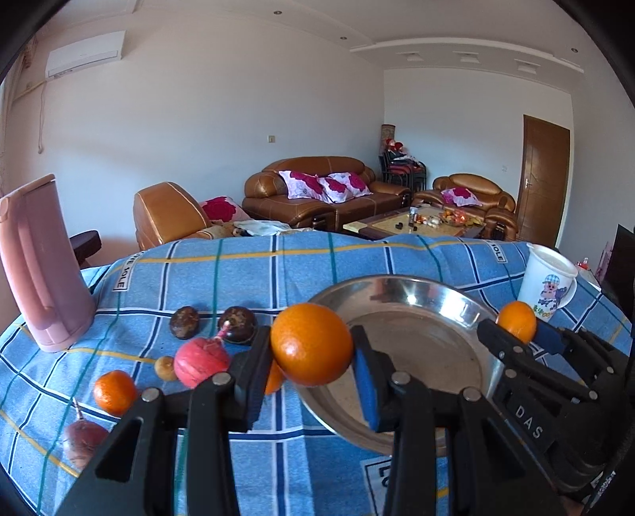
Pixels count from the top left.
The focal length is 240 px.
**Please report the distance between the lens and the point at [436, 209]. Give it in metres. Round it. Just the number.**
2.21

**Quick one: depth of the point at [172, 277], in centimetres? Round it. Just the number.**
30

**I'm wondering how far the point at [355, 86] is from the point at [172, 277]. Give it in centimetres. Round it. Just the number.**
419

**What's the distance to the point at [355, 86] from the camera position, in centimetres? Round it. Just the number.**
306

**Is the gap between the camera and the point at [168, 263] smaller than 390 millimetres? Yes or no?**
Yes

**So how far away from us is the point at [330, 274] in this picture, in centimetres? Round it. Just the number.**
31

